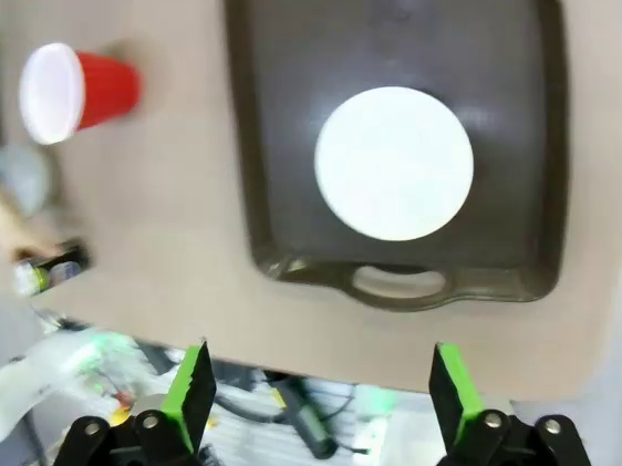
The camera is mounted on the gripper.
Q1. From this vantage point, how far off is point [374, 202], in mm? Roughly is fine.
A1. About 300 mm from the camera.

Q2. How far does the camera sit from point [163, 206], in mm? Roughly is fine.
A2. About 441 mm.

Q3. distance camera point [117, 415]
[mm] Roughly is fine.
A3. Maybe 798 mm.

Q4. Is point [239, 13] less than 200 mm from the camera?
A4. no

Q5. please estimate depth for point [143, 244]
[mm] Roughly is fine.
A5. The depth is 473 mm.

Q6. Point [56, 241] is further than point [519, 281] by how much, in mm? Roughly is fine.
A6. Point [56, 241] sits 222 mm further back.

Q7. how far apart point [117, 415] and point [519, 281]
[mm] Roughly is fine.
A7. I'd say 883 mm.

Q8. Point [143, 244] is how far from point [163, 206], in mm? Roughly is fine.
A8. Just about 67 mm.

